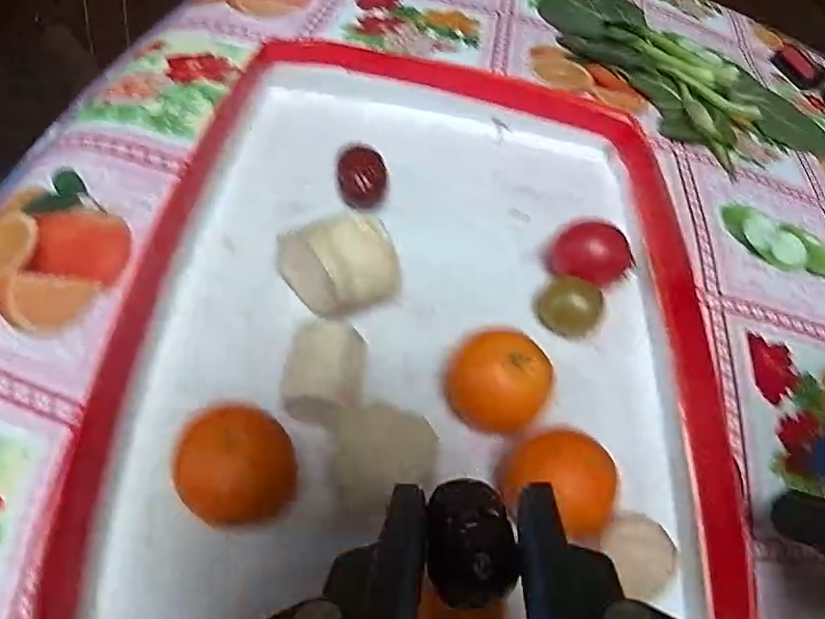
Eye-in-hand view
(1) When the dark red fruit at (364, 175) is spotted before the green grape at (570, 305) during a straight side-to-side glance across the photo, toward which side, right or left, is the glance moving?
Solution: right
(2) If the tomato at (591, 251) were nudged slightly leftward in the image, would it get farther sideways from the dark red fruit at (364, 175)?
Solution: no
(3) If objects were handed over in order from the top of the image to the bottom, which of the green grape at (570, 305) or the dark red fruit at (364, 175) would be handed over first?
Solution: the dark red fruit
(4) Would tapping the green grape at (570, 305) from the right move it closer to the middle of the image?
Solution: yes
